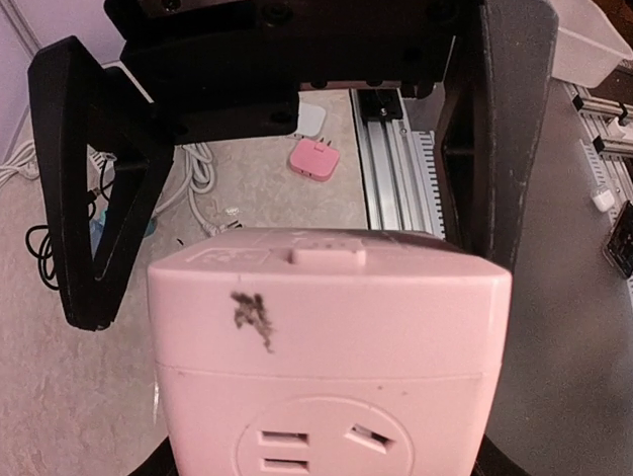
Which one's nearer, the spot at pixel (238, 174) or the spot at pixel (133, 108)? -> the spot at pixel (133, 108)
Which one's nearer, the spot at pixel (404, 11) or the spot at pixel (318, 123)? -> the spot at pixel (404, 11)
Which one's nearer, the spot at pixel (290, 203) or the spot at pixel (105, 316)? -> the spot at pixel (105, 316)
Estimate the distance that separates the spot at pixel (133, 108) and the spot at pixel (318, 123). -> about 472mm
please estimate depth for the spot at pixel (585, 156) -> about 552mm
